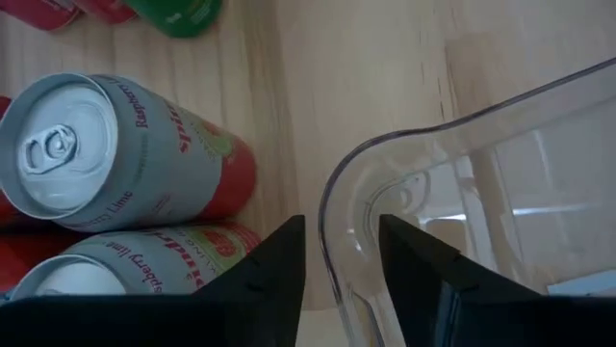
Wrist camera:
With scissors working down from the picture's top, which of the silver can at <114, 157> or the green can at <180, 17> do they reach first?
the green can
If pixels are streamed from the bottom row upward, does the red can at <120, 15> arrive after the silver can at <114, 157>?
yes
